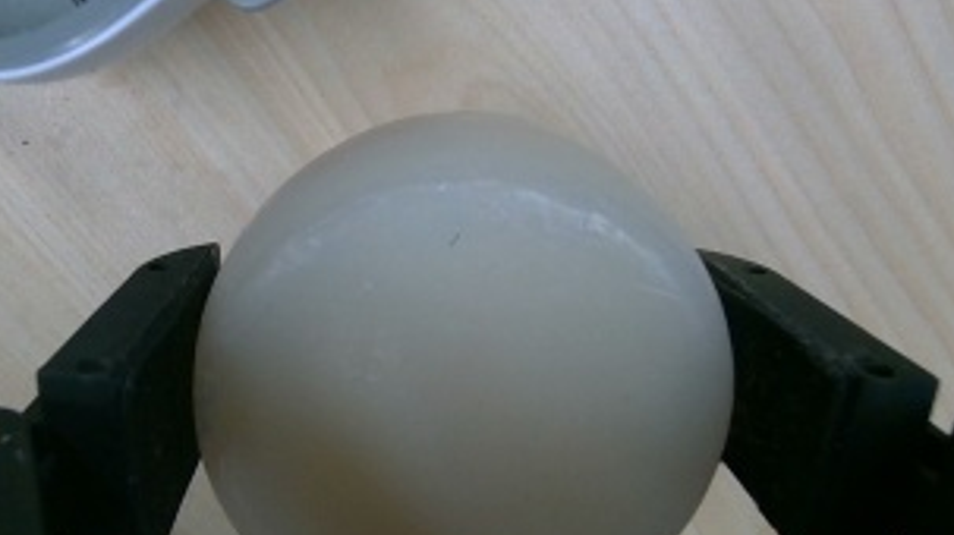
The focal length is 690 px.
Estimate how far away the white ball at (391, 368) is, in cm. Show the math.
Real span ≈ 6.0 cm
Opposite edges: (199, 368), (728, 368)
Span in pixels = 728 - 199 = 529 px
Distance from the camera = focal length · real span / span in pixels = 690 · 6.0 / 529 = 7.8 cm
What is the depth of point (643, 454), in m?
0.076
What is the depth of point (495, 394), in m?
0.075
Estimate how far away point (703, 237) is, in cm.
19.6
